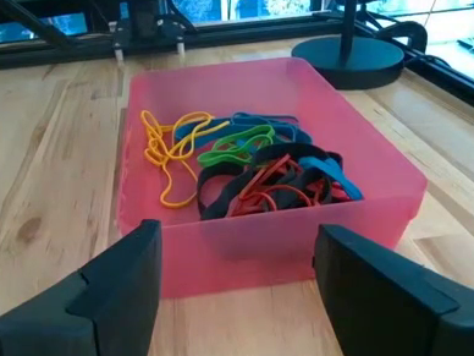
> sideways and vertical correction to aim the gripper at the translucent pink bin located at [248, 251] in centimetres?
1.4 to the right; 7.1 down
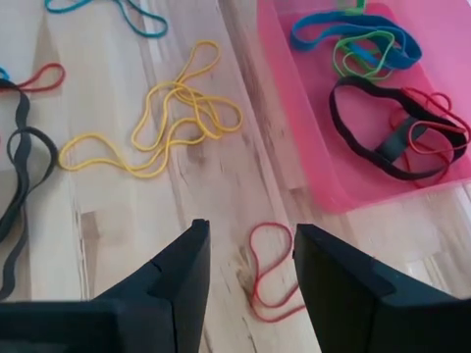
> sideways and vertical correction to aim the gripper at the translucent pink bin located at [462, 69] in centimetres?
22.9 to the right; 4.6 up
